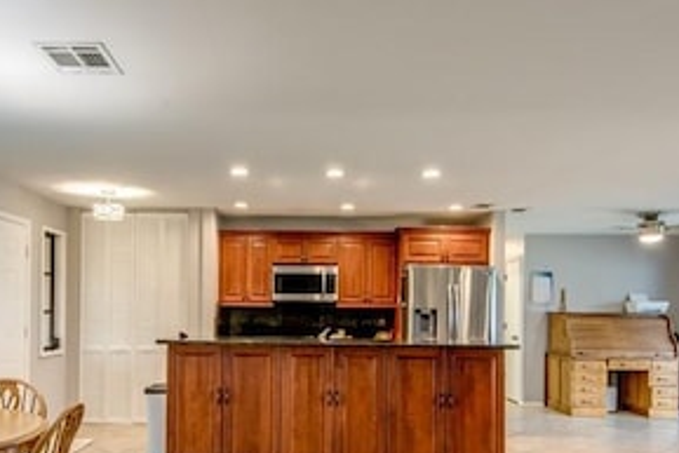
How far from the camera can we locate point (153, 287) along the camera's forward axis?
651 cm

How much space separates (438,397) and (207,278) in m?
3.22

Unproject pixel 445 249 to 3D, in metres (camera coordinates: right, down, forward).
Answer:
(1.17, 0.31, 6.98)

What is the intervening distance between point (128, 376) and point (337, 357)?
3.13 m

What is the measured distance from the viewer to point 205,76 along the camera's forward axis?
2888 mm

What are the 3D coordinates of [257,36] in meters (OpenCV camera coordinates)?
(-0.35, -0.76, 2.49)

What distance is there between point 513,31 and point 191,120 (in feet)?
6.17

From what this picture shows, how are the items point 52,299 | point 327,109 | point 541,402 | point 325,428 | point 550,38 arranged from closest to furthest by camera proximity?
1. point 550,38
2. point 327,109
3. point 325,428
4. point 52,299
5. point 541,402

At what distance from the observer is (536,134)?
4.00 m

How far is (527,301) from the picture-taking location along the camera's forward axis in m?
8.61

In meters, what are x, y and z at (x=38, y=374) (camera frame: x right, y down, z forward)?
(-2.96, 1.45, 5.40)

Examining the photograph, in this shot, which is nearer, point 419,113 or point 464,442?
point 419,113

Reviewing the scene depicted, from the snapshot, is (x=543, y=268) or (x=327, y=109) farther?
(x=543, y=268)

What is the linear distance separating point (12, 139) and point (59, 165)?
28.2 inches

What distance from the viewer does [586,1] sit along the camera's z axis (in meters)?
2.31

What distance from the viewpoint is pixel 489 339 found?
6610mm

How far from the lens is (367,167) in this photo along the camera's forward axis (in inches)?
190

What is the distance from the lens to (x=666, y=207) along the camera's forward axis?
669 cm

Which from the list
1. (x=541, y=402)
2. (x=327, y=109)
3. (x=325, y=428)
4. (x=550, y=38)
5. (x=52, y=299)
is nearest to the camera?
(x=550, y=38)

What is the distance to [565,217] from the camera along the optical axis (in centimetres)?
733

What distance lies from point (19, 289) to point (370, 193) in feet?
11.2

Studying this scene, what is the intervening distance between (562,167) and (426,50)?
2.61 metres
